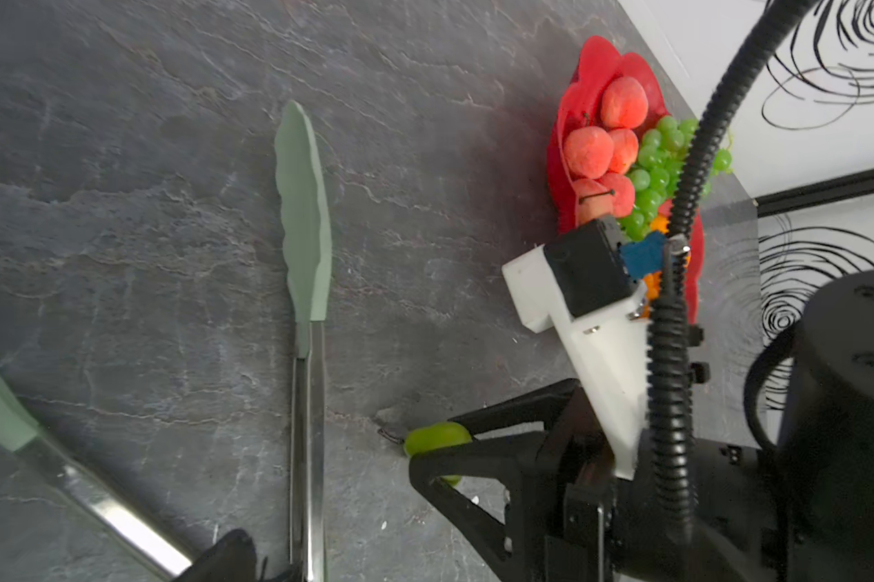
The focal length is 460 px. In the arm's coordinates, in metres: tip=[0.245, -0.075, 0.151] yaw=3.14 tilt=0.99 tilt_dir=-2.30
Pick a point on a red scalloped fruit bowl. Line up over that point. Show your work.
Red scalloped fruit bowl: pixel (604, 64)
Spot straight below the gripper: (230, 465)
Error right in the image ≈ 0.259 m
Error up in the image ≈ 0.283 m
Image right, in the arm's axes = (cos(yaw), sin(yaw)) = (cos(3.14), sin(3.14)) = (-1.000, 0.002)
Image up, in the arm's axes = (-sin(yaw), cos(yaw)) = (-0.002, -1.000)
Move = error right * image right + error up * image up = 0.259 * (-1.000, 0.002) + 0.283 * (-0.002, -1.000) = (-0.260, -0.282) m
Goal = tip + move = (0.245, -0.075) + (-0.260, -0.282) = (-0.015, -0.357) m
Distance to move = sqrt((-0.260)^2 + (-0.282)^2) = 0.384 m
Lined up already (within 0.02 m)? 0.384 >= 0.02, so no
